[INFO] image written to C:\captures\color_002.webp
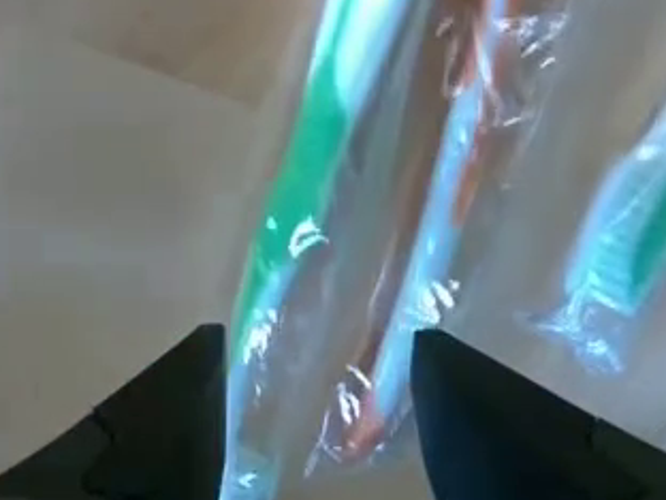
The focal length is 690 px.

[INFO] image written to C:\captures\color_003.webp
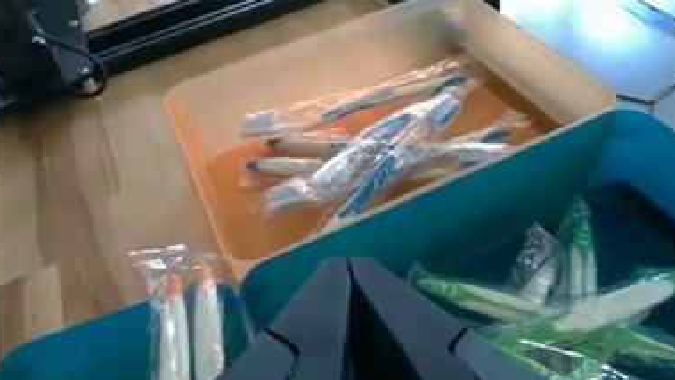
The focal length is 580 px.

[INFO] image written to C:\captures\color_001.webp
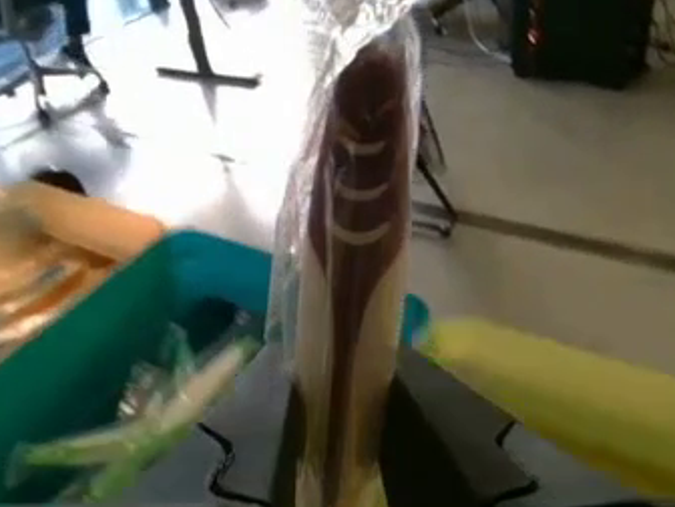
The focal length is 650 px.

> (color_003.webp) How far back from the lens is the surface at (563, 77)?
39.1cm
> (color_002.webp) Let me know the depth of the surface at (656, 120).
13.7cm
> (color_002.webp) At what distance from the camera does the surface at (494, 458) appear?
7.6cm
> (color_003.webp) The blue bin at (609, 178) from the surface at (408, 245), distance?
13.9cm
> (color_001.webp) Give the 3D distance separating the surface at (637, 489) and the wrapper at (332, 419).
24.5cm
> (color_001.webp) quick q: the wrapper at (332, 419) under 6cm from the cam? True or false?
False
